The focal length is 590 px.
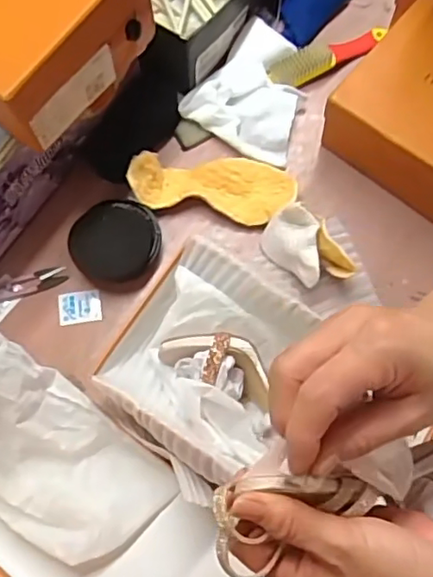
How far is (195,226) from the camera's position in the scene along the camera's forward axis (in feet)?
2.236

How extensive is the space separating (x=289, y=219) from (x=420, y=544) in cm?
38.7

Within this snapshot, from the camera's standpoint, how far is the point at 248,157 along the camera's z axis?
27.40 inches

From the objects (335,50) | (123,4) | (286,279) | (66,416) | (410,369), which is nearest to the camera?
(410,369)

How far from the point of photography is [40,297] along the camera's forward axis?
2.164 ft

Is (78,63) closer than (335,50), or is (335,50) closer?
(78,63)

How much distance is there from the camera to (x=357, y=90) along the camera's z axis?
2.029ft

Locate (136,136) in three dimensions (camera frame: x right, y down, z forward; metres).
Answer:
(-0.094, -0.179, 0.706)

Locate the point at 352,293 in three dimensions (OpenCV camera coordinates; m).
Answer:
(0.148, 0.006, 0.648)

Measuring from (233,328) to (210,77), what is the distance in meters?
0.314

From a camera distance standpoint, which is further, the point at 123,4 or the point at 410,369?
the point at 123,4

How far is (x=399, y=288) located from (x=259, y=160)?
21.6 cm

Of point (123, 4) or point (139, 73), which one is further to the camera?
point (139, 73)

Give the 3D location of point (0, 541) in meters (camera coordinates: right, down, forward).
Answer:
(-0.205, 0.240, 0.559)

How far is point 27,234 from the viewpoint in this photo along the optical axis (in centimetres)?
67.4

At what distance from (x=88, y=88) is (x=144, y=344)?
24.3 cm

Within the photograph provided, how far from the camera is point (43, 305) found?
65.8 centimetres

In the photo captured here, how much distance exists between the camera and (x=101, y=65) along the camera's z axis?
1.746 ft

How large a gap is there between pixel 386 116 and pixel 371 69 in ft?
0.195

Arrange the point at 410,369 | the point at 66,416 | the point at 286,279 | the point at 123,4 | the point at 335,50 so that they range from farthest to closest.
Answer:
the point at 335,50, the point at 286,279, the point at 66,416, the point at 123,4, the point at 410,369

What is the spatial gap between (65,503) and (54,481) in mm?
22

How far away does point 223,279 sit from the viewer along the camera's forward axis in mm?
577

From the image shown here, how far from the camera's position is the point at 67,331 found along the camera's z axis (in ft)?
2.115
